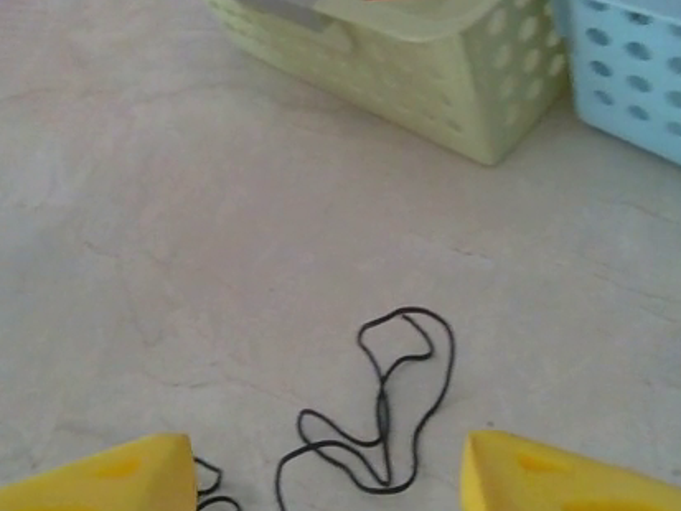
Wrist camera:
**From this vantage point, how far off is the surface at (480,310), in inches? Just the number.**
9

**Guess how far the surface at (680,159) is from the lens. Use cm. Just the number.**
23

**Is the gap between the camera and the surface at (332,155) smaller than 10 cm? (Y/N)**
N

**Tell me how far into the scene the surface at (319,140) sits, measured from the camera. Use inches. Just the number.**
12

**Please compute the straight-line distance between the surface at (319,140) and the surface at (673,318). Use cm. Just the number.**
17

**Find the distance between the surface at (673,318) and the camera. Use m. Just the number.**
0.22

